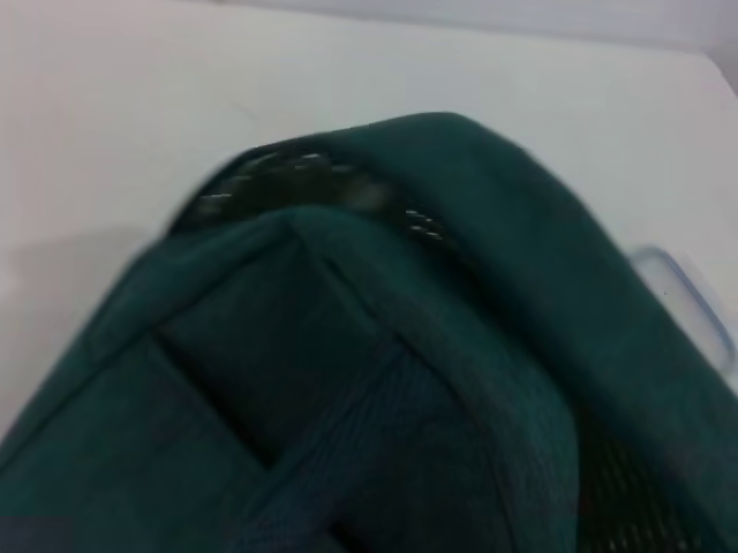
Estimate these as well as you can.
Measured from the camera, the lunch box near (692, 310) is 51.4 centimetres away.
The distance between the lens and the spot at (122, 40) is 34.5 centimetres.
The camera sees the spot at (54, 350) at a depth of 25.6 centimetres.
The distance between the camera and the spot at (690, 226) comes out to 57.2 centimetres.
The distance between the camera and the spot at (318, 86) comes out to 40.7 centimetres.
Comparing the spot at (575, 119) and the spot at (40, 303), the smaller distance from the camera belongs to the spot at (40, 303).
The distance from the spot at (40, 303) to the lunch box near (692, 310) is 43.8 centimetres.
